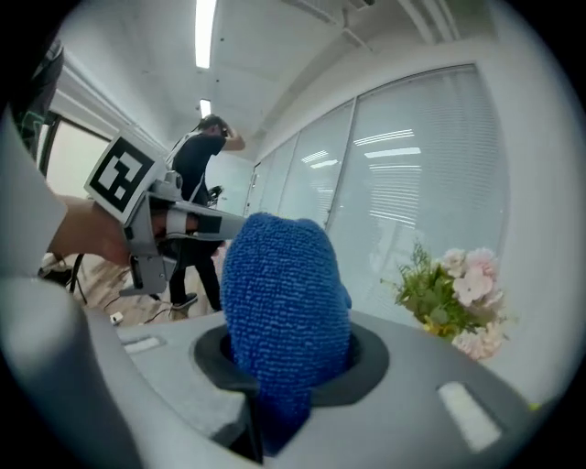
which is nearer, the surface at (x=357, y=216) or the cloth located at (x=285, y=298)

cloth located at (x=285, y=298)

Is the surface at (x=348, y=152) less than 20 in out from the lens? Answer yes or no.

No

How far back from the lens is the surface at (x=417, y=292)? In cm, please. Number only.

18.3

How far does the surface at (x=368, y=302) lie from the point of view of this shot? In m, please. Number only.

0.737

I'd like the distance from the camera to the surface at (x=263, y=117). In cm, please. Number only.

293.2

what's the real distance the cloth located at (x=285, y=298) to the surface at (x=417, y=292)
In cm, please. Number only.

26.7

